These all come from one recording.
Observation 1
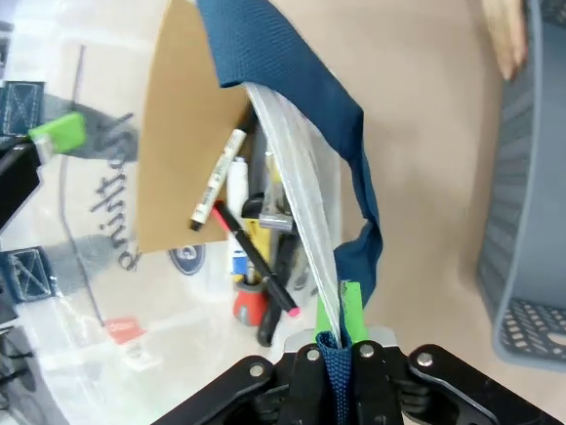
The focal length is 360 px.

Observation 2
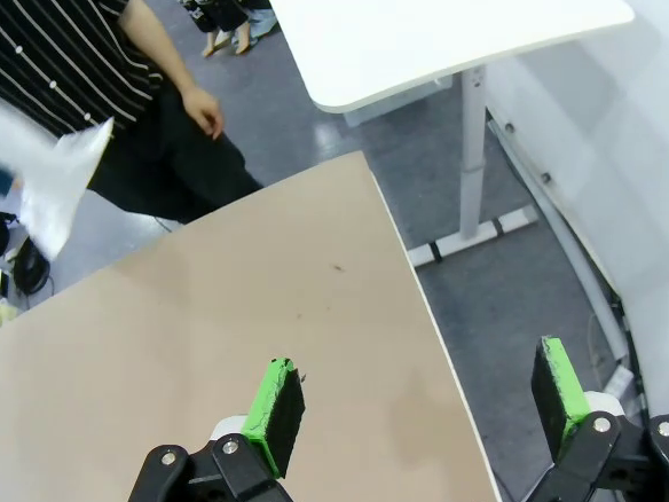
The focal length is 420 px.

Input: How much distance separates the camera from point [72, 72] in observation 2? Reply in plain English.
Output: 52.4 centimeters, roughly.
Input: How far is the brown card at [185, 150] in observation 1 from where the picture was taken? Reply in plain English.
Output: Looks like 22.5 centimeters.
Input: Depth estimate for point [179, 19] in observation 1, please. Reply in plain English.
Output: 19.2 centimeters, roughly.
